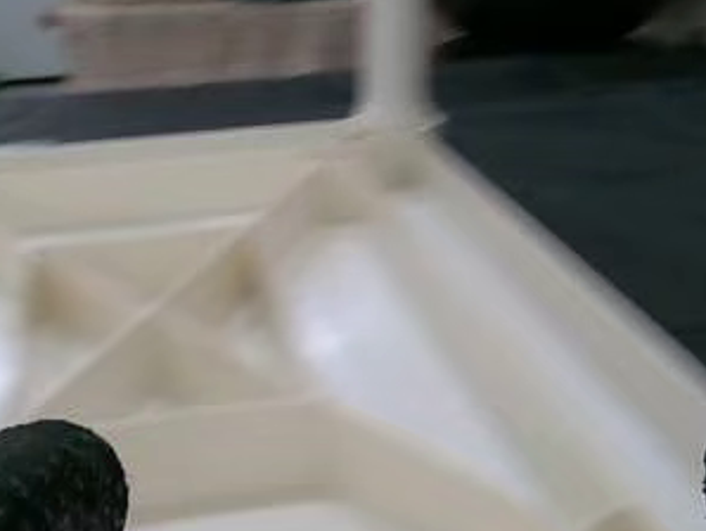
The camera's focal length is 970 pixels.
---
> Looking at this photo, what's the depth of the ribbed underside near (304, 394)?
Approx. 0.306 meters
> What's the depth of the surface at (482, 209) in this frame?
Approx. 0.485 meters
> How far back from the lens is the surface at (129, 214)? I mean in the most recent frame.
Approx. 0.529 meters
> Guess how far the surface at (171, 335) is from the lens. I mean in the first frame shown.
Approx. 0.356 meters
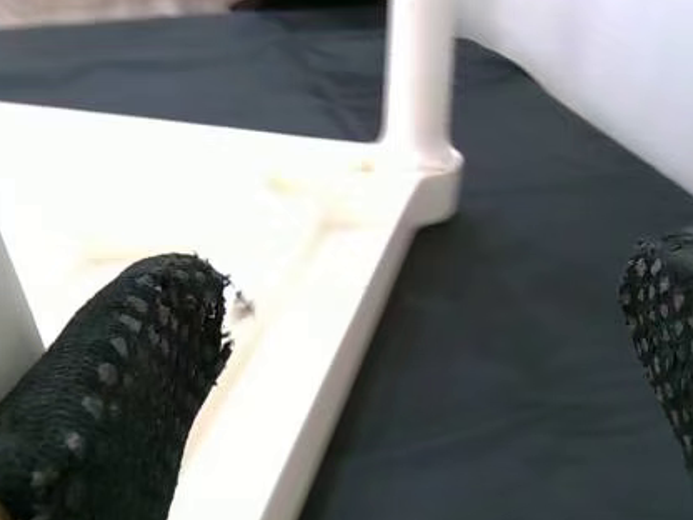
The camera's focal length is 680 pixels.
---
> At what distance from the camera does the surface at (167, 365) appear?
Approx. 0.078 meters
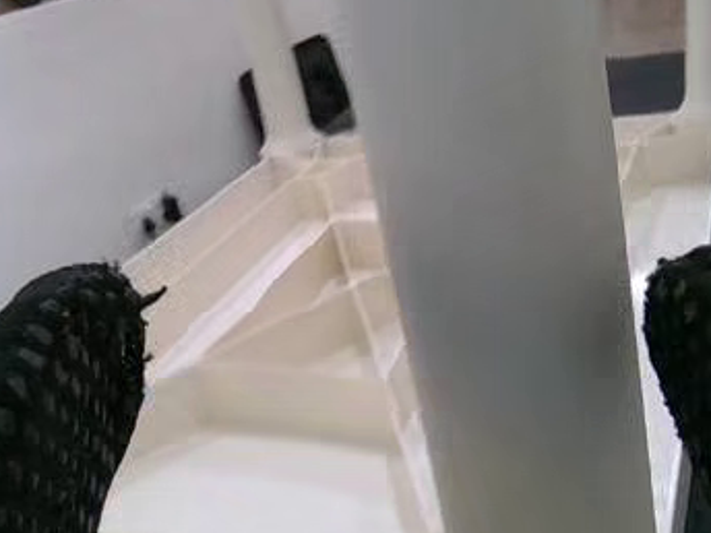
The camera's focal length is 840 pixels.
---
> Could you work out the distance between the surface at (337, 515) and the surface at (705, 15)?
Approx. 0.380 meters
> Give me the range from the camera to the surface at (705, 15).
Approx. 0.516 meters
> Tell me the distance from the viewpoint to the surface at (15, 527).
Approx. 0.066 meters
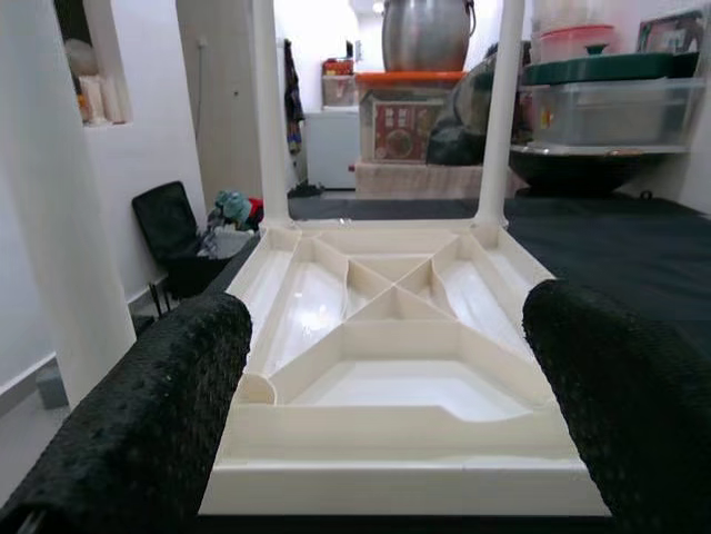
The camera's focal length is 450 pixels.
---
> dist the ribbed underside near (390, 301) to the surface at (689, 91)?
Approx. 0.866 meters
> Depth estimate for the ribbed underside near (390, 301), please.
Approx. 0.436 meters
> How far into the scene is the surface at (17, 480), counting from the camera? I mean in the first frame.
Approx. 0.082 meters
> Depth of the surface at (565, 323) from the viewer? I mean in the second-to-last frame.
Approx. 0.092 meters
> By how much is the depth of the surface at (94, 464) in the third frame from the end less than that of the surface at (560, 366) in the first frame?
0.300 meters
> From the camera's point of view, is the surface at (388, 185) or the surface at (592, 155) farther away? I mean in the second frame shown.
The surface at (592, 155)
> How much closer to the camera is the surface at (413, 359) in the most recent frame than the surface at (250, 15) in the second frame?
0.496 meters
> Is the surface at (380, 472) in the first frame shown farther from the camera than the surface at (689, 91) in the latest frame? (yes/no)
No
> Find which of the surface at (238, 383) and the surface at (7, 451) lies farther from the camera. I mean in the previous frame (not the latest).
The surface at (238, 383)
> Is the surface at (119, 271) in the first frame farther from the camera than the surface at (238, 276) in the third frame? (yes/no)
No
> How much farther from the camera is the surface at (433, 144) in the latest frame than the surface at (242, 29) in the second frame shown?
0.485 meters
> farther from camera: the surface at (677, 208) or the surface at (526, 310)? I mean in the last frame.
The surface at (677, 208)
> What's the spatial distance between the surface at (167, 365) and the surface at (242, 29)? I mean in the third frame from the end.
Approx. 0.816 meters
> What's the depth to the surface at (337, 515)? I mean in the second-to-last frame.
Approx. 0.325 meters
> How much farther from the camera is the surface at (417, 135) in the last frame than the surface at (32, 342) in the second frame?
1.243 meters
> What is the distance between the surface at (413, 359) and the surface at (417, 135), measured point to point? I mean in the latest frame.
Approx. 1.066 meters
